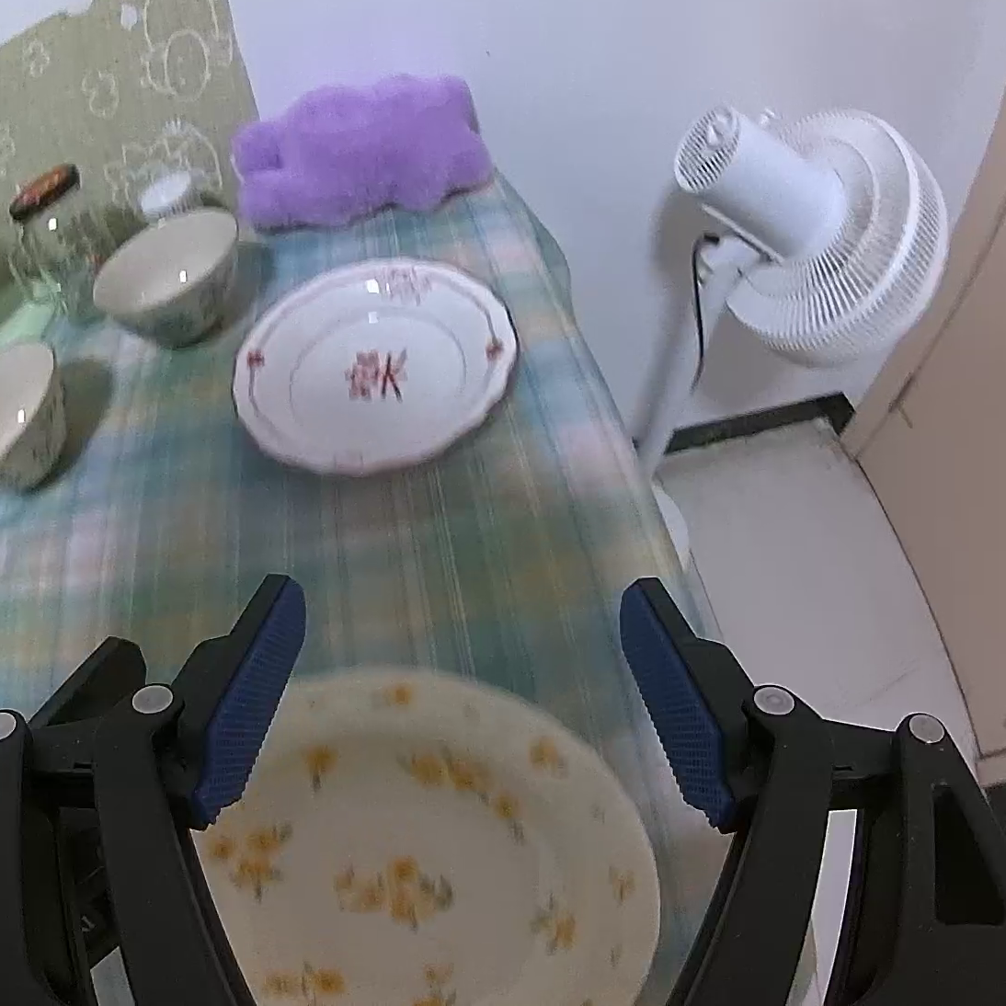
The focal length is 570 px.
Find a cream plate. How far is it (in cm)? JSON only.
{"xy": [375, 364], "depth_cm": 36.6}
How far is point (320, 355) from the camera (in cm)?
37.1
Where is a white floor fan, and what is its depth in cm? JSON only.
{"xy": [825, 252], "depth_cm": 43.5}
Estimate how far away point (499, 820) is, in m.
0.190
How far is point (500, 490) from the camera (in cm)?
30.8
